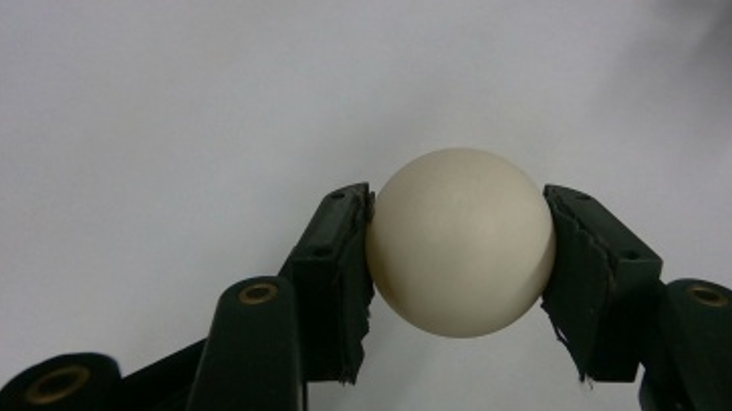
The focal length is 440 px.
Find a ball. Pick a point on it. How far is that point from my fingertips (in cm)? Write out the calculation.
Where the fingertips would meet: pixel (452, 234), depth ≈ 11.4 cm
Ball: pixel (460, 230), depth ≈ 7.1 cm
Forward = object depth − fingertip depth = 7.1 − 11.4 = -4.3 cm
Right of the fingertips ≈ -0.2 cm
Down from the fingertips ≈ -0.3 cm
Straight-line distance = √(forward² + right² + down²) = √((-4.3)² + (-0.2)² + (-0.3)²) = 4.3 cm
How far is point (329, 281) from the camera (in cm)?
6.8
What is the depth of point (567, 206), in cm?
8.1
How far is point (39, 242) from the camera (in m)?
0.21
